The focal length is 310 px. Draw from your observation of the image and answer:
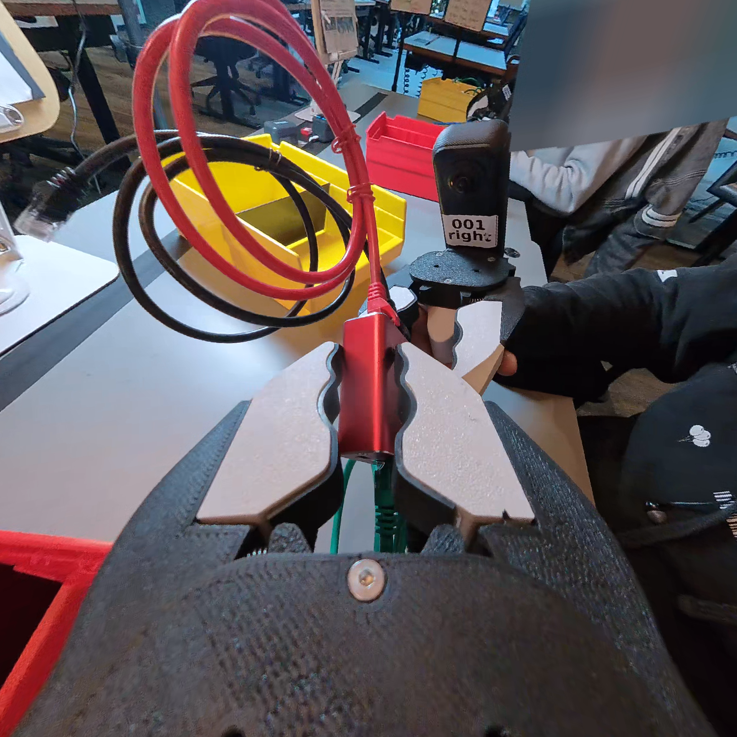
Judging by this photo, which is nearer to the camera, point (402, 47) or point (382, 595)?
point (382, 595)

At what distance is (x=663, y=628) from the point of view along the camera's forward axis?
22.8cm

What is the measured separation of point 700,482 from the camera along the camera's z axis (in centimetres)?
24.9

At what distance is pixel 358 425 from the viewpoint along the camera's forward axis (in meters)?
0.125

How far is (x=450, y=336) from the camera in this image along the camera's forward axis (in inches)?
8.95

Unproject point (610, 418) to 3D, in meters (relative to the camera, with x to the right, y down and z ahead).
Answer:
(0.301, 0.062, 0.385)

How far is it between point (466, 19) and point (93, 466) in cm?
271.2

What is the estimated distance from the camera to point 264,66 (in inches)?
146.16

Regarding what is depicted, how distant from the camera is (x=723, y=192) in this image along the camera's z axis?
519mm

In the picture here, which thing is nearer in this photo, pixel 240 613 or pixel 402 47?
pixel 240 613

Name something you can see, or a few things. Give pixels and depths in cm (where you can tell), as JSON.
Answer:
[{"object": "small red metal switch", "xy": [367, 382], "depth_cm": 12.9}, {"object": "coiled black cord", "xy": [122, 243]}, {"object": "table", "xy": [119, 399], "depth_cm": 30.0}, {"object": "yellow divided bin", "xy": [385, 217], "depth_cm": 46.2}, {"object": "coiled red ethernet cord", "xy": [255, 159]}, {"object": "seated person", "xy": [598, 179], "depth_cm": 76.7}]

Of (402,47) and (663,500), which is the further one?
(402,47)

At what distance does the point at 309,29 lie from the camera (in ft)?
10.125

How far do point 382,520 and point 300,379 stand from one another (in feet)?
0.231

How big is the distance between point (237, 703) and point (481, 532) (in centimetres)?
4.6

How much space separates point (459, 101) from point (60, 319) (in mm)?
1432

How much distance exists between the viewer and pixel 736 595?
20.5 cm

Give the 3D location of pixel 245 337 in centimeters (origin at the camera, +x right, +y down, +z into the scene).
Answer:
(-9.4, -2.4, 23.6)
